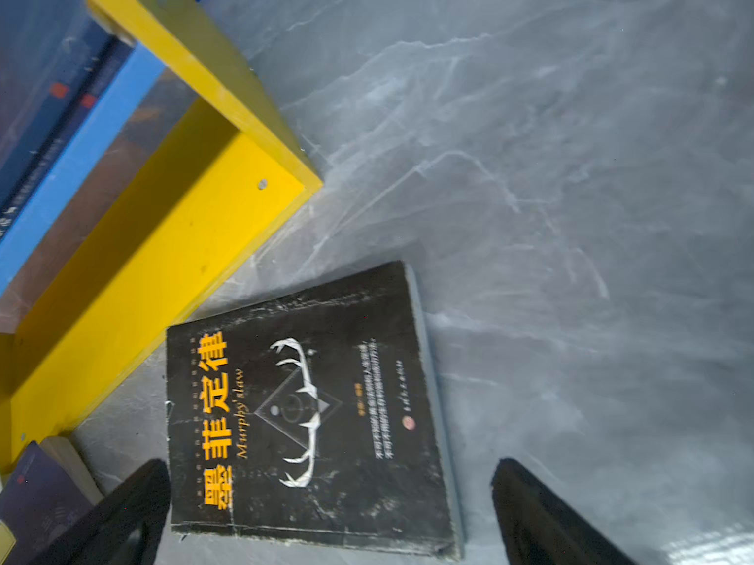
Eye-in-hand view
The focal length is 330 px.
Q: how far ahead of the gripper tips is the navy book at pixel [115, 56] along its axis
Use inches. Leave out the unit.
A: 4.5
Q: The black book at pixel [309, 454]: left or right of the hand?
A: left
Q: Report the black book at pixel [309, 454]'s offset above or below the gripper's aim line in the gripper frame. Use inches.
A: 3.7 down
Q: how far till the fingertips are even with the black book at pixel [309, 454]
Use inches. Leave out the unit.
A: 3.2
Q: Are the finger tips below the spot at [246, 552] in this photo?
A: no
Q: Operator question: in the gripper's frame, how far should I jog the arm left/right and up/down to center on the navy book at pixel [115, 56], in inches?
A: 3.6 left, 4.2 up
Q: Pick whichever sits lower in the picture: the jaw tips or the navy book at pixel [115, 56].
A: the jaw tips
